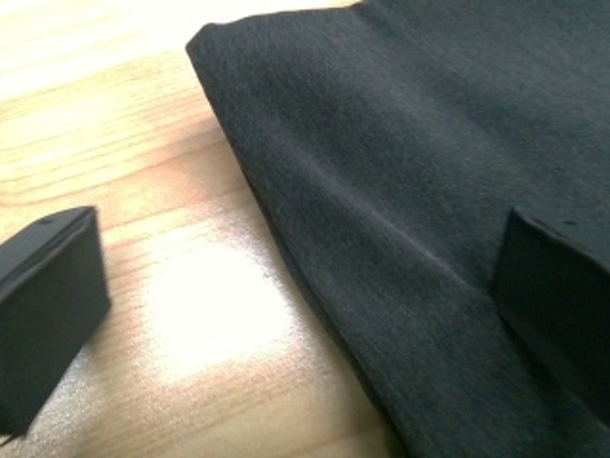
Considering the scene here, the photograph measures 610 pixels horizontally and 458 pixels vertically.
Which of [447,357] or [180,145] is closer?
[447,357]

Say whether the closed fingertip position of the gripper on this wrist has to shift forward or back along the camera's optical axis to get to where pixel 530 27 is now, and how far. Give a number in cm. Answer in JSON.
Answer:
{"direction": "forward", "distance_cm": 2.8}

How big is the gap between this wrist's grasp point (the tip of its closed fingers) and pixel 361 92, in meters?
0.043

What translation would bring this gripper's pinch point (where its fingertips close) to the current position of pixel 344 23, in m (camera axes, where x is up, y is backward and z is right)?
(0.065, -0.017, 0.011)

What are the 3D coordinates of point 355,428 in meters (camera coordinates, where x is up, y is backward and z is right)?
(-0.042, -0.089, 0.011)

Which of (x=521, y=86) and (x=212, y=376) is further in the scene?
(x=521, y=86)

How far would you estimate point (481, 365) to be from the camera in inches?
3.38

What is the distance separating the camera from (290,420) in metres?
0.090

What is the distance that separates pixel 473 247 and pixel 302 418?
0.179ft

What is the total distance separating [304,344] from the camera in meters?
0.097

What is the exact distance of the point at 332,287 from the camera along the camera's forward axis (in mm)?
90

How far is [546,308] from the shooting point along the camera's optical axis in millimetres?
79

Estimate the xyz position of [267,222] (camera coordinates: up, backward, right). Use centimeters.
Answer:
(0.2, -10.7, -1.0)

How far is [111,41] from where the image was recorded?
0.124 m

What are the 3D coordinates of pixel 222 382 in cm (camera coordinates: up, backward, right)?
(-3.4, -9.2, -1.9)

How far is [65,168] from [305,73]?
6.9 centimetres

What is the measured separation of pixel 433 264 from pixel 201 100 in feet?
0.258

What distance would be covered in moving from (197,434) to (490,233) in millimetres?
80

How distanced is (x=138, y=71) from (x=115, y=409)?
9.4 centimetres

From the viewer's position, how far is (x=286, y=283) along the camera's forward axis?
0.102 meters

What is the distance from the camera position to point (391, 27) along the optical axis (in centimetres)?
13.3

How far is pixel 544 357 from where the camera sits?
8.0 centimetres

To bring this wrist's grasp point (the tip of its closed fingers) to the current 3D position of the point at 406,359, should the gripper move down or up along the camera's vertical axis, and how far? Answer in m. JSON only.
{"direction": "down", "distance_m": 0.024}

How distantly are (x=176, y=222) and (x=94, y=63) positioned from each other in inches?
2.34

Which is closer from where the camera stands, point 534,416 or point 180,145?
point 534,416
